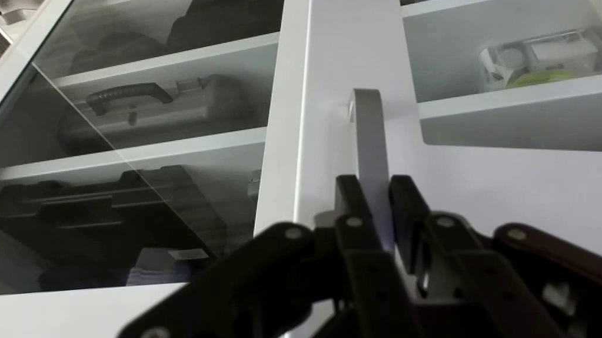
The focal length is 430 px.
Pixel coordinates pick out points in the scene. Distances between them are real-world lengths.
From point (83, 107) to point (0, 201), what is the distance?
200 millimetres

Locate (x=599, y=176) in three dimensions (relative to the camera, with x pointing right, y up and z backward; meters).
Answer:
(0.143, -0.003, -0.209)

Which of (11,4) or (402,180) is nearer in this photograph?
(402,180)

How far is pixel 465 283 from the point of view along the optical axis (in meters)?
0.096

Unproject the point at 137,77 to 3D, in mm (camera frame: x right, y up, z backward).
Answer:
(-278, 155, -728)

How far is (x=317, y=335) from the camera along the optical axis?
0.088 m

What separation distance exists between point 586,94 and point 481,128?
0.349ft

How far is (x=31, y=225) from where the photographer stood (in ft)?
2.011

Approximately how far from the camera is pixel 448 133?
503mm

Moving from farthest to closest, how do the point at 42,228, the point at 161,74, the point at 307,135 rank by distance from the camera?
the point at 161,74
the point at 42,228
the point at 307,135

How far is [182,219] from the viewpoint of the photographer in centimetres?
59.5

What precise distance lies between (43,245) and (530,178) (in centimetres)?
68.3

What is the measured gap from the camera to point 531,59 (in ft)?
2.073

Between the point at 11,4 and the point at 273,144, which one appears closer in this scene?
the point at 273,144

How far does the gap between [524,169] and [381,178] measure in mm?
85

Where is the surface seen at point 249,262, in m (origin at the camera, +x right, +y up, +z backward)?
(-0.013, -0.023, -0.106)

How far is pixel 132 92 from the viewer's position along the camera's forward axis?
2.195 feet

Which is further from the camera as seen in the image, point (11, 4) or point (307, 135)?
point (11, 4)

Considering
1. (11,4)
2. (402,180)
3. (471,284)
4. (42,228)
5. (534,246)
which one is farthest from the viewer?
(11,4)

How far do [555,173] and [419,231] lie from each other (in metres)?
0.116

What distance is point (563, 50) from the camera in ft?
2.041

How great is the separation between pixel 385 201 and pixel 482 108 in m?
0.360

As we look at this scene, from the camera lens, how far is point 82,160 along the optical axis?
60.9 cm
